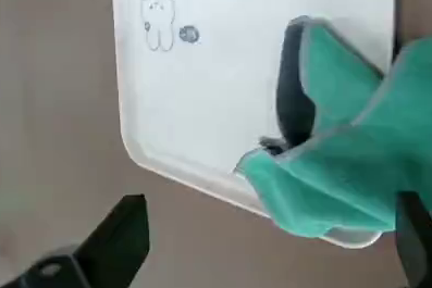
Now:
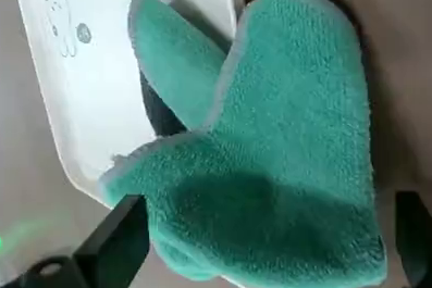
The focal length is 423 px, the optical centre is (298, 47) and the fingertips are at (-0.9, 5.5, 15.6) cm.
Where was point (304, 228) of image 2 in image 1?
out of view
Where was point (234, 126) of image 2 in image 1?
[385, 123]
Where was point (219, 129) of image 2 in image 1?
[372, 124]
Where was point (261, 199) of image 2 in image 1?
[410, 171]
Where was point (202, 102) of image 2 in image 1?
[356, 105]
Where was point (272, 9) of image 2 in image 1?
out of view
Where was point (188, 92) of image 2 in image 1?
[344, 97]
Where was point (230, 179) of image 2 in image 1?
[383, 156]
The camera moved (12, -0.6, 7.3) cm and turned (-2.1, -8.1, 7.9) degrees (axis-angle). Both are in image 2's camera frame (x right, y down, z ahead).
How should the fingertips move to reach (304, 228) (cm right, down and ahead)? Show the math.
In image 1: out of view, so can't triangulate
Depth ≈ 14.1 cm
Right of the camera = (x − centre x) × depth / focal length = (304 − 298) × 14.1 / 423 = 0.2 cm
Down from the camera = (y − centre y) × depth / focal length = (228 − 47) × 14.1 / 423 = 6.0 cm
From the fingertips = (right, down, depth) − fingertips = (0.2, 6.0, 14.1) − (-0.9, 5.5, 15.6) = (1.1, 0.5, -1.5) cm
Between the fingers? yes
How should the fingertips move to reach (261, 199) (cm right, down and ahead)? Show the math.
In image 1: (410, 171)
Lens distortion: small
Corrected for the turn = (410, 171) rotated by (2.1, 8.1, -7.9) degrees = (491, 139)
Shift in x = 491 − 261 = 230 px
Pixels from centre = 491 − 298 = 193 px
Depth = (focal length × move right − pixels from centre × move ahead) / shift = (423 × 12 − 193 × 7.3) / 230 = (5076 − 1408.9) / 230 = 3667.1 / 230 = 15.9 cm
Right of the camera = (x − centre x) × depth / focal length = (261 − 298) × 15.9 / 423 = -1.4 cm
Down from the camera = (y − centre y) × depth / focal length = (199 − 47) × 15.9 / 423 = 5.7 cm
From the fingertips = (right, down, depth) − fingertips = (-1.4, 5.7, 15.9) − (-0.9, 5.5, 15.6) = (-0.5, 0.2, 0.3) cm
Between the fingers? yes
